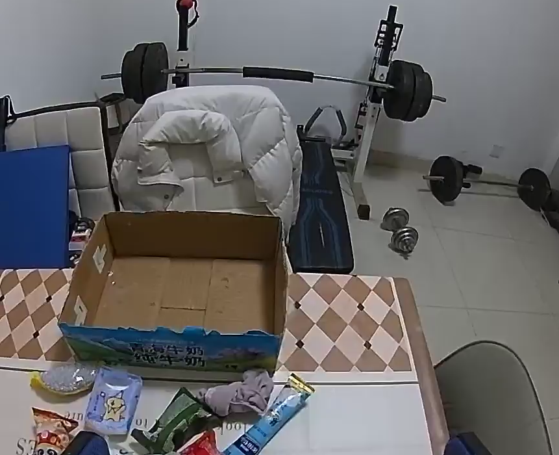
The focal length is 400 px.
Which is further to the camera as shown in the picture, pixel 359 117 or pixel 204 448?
pixel 359 117

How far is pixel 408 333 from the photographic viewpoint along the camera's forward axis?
679 millimetres

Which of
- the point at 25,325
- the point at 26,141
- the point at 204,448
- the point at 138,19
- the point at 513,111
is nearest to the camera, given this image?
the point at 204,448

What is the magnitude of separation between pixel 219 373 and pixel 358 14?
2.032 metres

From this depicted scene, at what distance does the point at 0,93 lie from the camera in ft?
3.516

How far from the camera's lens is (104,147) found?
119.1cm

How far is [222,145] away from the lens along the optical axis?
1218mm

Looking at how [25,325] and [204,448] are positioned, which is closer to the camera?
[204,448]

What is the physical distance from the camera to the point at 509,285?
1837 millimetres

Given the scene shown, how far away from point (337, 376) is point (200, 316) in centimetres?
24.9

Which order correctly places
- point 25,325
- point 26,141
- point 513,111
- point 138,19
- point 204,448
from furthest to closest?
point 513,111
point 138,19
point 26,141
point 25,325
point 204,448

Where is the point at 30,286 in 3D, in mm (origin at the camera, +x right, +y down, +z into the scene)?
(-495, 94, 685)

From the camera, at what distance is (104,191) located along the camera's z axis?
1256 mm

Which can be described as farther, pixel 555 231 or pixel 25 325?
pixel 555 231

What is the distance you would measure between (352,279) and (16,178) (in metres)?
1.046

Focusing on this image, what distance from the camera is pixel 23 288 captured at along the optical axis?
683 mm

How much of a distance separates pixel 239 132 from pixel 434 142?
1.686 meters

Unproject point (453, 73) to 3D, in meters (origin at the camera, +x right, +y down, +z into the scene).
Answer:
(1.022, -0.979, 2.142)

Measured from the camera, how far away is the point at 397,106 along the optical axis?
187.7 centimetres

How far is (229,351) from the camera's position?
1.793 ft

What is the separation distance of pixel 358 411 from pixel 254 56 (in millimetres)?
1995

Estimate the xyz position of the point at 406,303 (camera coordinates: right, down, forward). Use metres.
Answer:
(0.243, 0.138, 0.732)

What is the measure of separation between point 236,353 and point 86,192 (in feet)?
3.178
